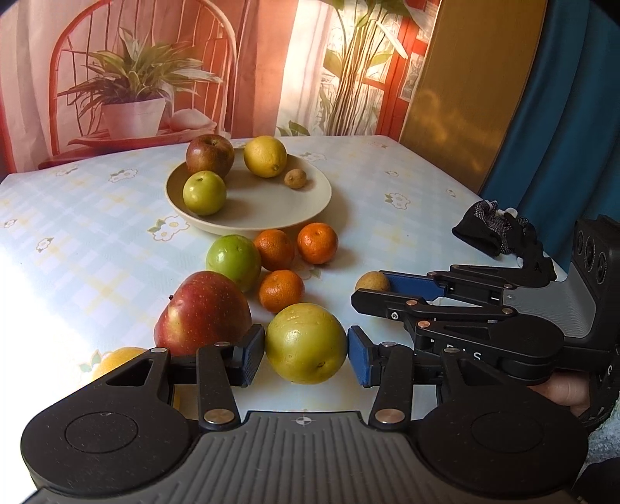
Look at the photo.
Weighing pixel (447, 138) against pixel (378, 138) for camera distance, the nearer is pixel (378, 138).
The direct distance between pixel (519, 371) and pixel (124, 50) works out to 68.1 cm.
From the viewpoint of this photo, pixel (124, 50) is 35.6 cm away.
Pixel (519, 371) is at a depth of 10.8 cm.
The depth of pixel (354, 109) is 66.3 cm.
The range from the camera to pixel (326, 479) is 4.2 cm.
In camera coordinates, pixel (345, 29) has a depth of 50.0 cm.
